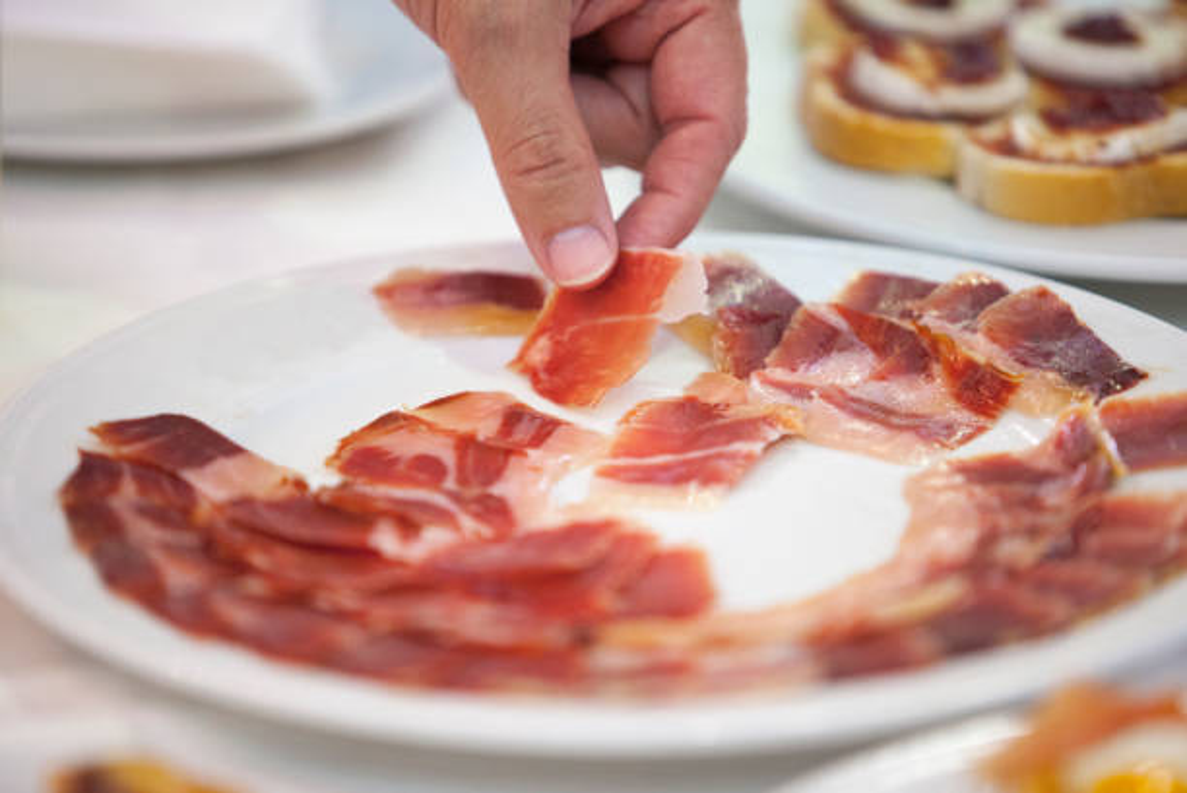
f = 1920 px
> Give me the range from the camera to pixel (1168, 648). Measure in cm. Tell me briefly.
Approximately 31.2 cm.
> Give me the range from the camera to the bread slice @ (871, 126). Measure in cm. Tell me briefly.
Approximately 53.3 cm.
> Give me the range from the camera to pixel (867, 472). Measure in cm. Tell me briefly.
Approximately 38.1 cm.
> Give me the range from the camera to pixel (883, 303). Measure in cm. Tell me briefly.
Approximately 43.4 cm.
> Give me the range from the camera to pixel (759, 328). Measure in cm. Tell me briefly.
Approximately 42.8 cm.
> In the actual world, pixel (867, 472) is how far from the bread slice @ (871, 126)? Measure in cm. Tell me briefly.
Close to 17.8 cm.
> Roughly how far is pixel (883, 303) from pixel (1168, 648) in the actual scene? Measure in cm. Answer in a sentence.
They're about 13.9 cm apart.
